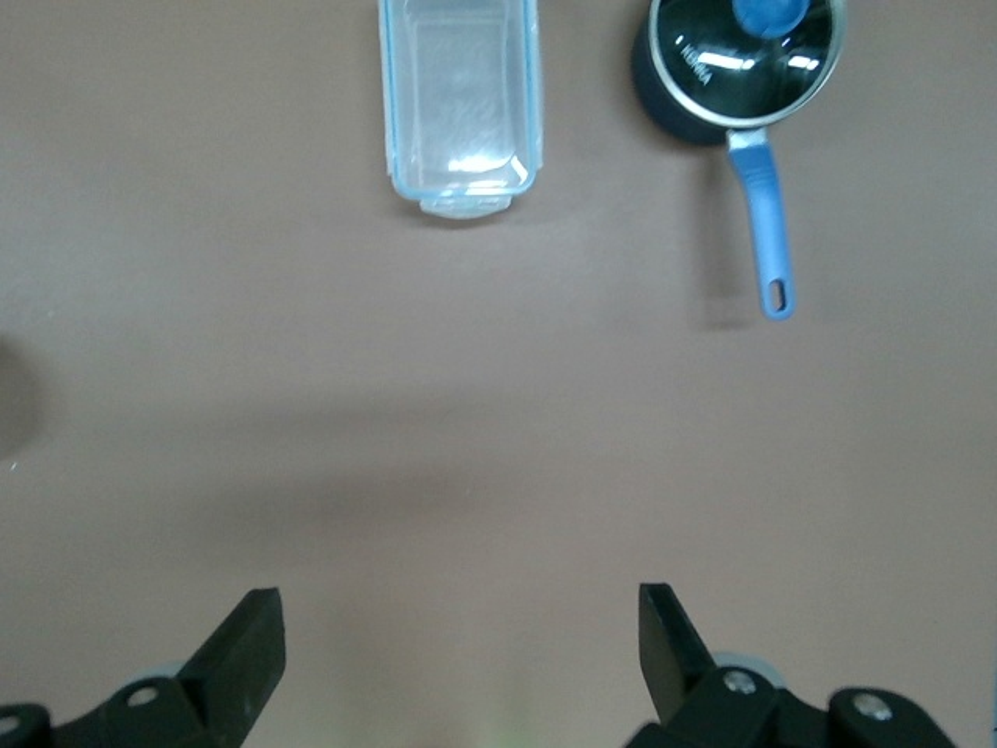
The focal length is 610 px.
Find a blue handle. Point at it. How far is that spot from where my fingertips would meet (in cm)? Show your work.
Where the fingertips would meet: at (462, 596), depth ≈ 16.4 cm
Blue handle: at (750, 148), depth ≈ 54.1 cm
Ahead = object depth - fingertip depth = 54.1 - 16.4 = 37.7 cm
Right of the fingertips ≈ 23.4 cm
Down from the fingertips ≈ -26.5 cm
Straight-line distance = √(ahead² + right² + down²) = √(37.7² + 23.4² + (-26.5)²) = 51.7 cm
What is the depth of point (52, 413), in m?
0.622
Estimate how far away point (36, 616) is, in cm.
64.8
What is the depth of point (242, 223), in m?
0.606
